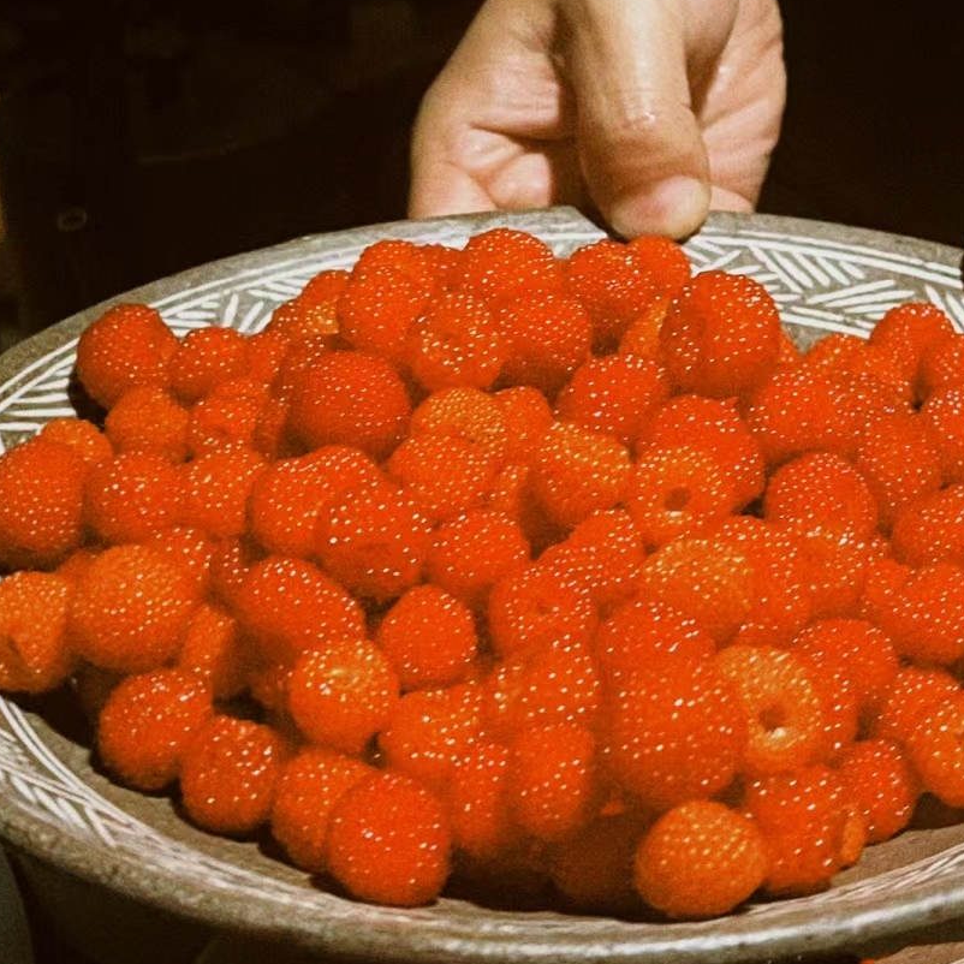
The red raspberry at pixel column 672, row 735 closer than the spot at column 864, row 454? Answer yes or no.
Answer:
yes
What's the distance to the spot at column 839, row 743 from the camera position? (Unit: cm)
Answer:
36.8 cm from the camera.
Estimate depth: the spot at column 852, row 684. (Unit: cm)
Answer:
It's roughly 37.7 cm from the lens.
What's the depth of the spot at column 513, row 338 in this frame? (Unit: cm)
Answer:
42.1 cm, roughly.
